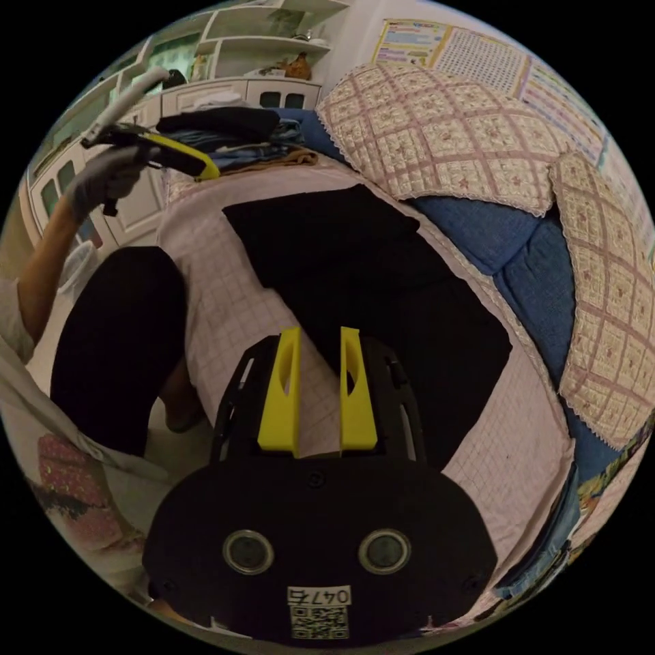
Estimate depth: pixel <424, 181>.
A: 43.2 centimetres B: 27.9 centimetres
A: 43.2 centimetres

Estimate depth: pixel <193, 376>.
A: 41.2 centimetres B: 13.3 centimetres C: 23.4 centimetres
C: 23.4 centimetres

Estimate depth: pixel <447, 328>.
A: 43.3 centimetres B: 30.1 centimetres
B: 30.1 centimetres

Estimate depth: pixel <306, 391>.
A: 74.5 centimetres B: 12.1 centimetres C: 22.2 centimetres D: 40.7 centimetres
C: 22.2 centimetres

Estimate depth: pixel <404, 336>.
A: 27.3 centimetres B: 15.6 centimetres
A: 27.3 centimetres

